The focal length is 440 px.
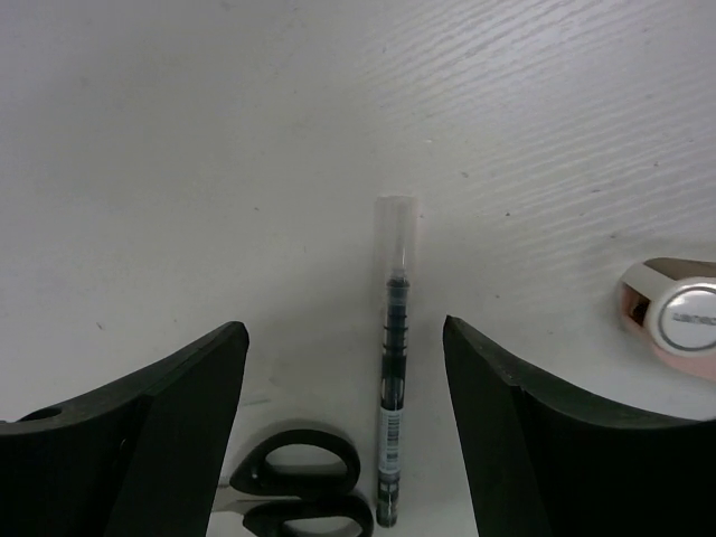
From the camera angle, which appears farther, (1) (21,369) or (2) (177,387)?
(1) (21,369)

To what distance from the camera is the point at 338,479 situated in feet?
0.64

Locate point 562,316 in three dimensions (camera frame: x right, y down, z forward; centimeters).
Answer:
(7.6, 1.7, 16.6)

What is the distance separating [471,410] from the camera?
0.371 feet

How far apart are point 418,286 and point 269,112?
0.09 m

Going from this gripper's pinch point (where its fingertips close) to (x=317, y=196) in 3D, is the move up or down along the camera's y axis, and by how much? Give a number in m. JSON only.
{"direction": "up", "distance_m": 0.048}

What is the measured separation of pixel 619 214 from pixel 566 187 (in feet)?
0.07

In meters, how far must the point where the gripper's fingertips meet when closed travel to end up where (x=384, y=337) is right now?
0.03

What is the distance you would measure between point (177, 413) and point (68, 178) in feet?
0.48

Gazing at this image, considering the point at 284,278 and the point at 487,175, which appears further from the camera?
the point at 284,278

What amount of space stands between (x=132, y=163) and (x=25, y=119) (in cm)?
5.2

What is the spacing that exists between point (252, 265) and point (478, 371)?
0.357 ft

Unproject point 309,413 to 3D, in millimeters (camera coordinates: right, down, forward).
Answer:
(-22, 62, 193)

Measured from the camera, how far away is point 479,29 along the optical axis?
0.15m

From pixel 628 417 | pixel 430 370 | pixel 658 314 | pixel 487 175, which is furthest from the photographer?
pixel 430 370

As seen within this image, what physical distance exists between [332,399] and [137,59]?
0.520 feet

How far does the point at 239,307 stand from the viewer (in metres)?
0.19

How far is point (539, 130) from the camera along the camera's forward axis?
0.15 m

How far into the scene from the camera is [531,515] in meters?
0.07

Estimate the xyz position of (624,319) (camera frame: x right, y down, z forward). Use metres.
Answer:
(0.095, 0.017, 0.157)

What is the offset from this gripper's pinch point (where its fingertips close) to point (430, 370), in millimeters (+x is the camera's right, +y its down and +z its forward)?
(34, 21, 30)

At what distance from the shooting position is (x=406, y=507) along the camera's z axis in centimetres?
19.5

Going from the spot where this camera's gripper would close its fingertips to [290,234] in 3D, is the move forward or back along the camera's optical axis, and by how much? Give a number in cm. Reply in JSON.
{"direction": "forward", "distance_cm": 2.8}

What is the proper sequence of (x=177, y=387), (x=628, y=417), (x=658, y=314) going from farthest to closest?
(x=658, y=314) > (x=177, y=387) > (x=628, y=417)

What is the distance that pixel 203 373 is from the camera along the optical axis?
10.7 centimetres

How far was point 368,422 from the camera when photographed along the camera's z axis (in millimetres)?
189

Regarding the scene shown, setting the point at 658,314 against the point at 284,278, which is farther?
the point at 284,278
